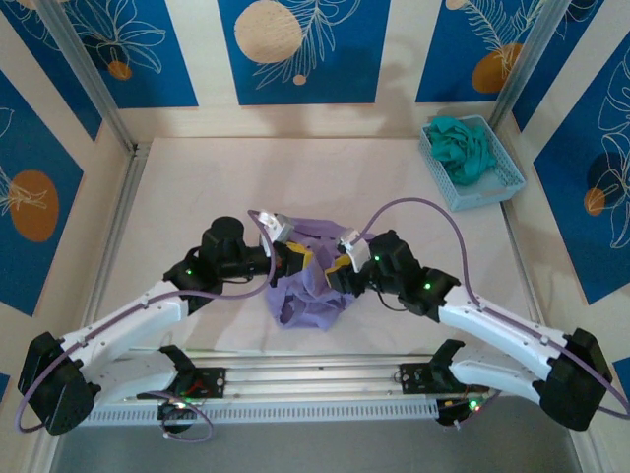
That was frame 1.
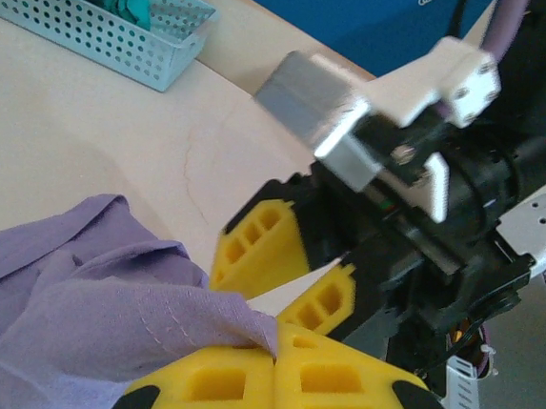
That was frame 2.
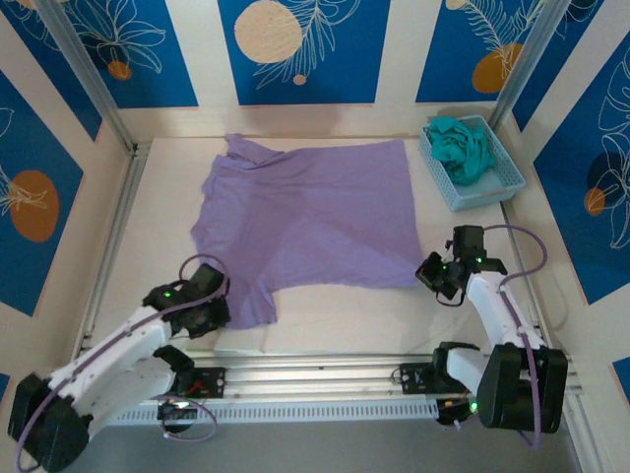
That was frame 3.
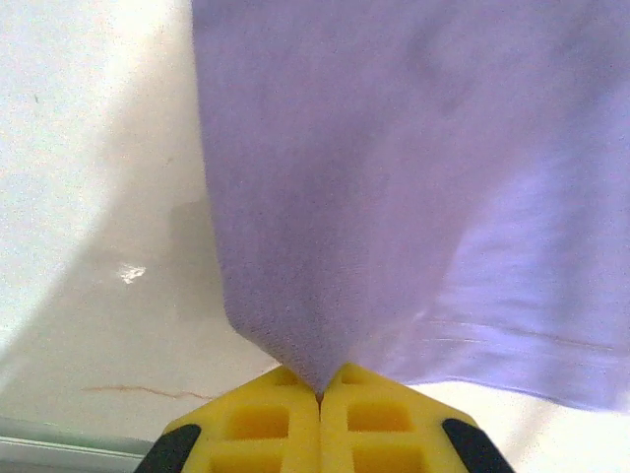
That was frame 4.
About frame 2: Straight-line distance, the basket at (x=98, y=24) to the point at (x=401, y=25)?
17 inches

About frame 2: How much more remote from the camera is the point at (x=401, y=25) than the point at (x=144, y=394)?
20 inches

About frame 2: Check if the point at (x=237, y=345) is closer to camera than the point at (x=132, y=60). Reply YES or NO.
YES

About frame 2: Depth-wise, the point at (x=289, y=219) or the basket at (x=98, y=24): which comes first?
The point at (x=289, y=219)

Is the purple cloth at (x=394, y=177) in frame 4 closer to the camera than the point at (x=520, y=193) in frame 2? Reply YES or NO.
YES

